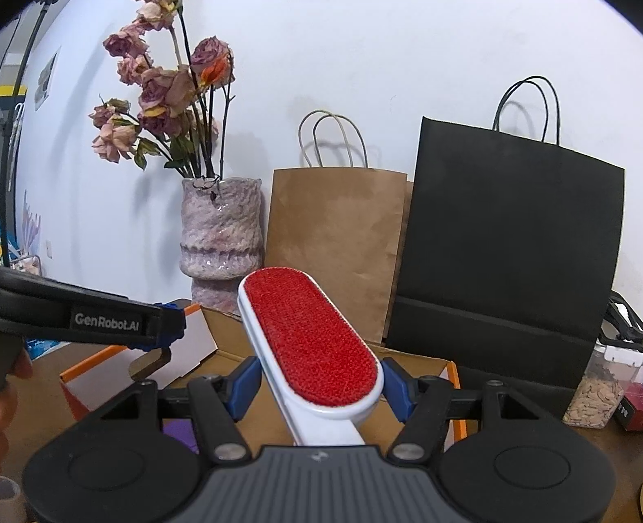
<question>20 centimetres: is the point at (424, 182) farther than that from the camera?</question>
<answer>Yes</answer>
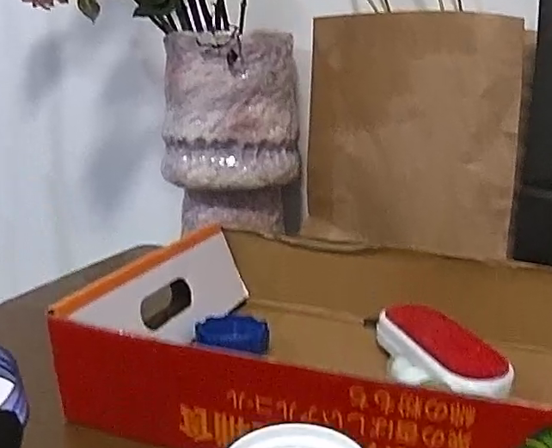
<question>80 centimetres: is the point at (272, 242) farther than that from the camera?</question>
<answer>No</answer>
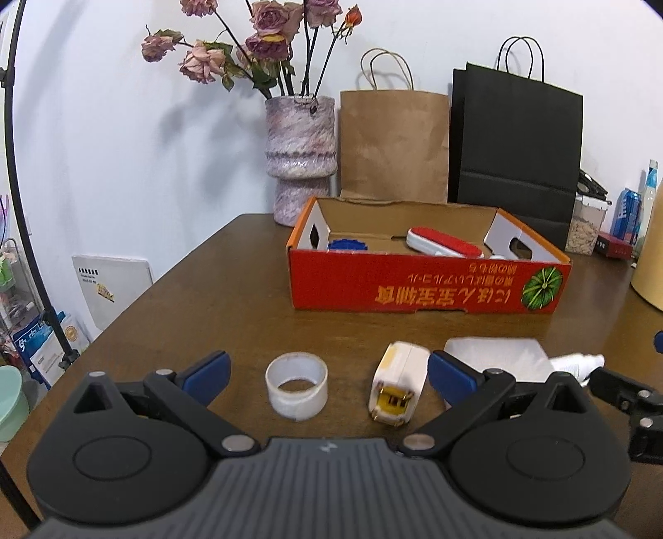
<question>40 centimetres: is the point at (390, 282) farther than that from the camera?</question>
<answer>No</answer>
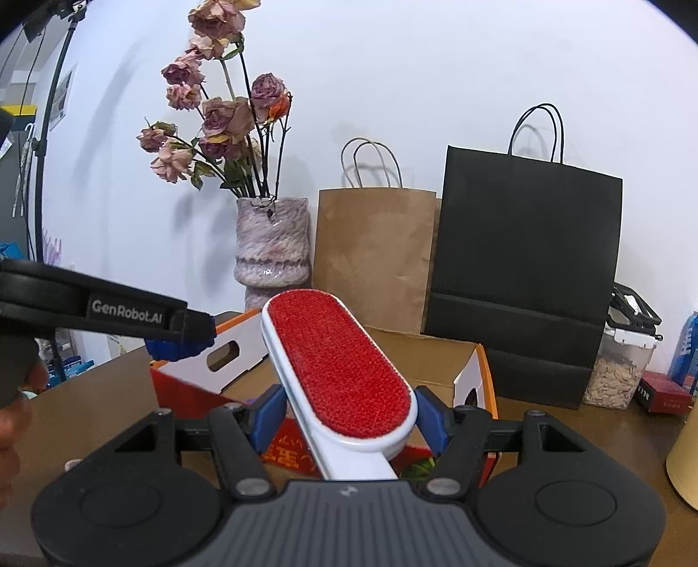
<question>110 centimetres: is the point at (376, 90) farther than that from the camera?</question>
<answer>No</answer>
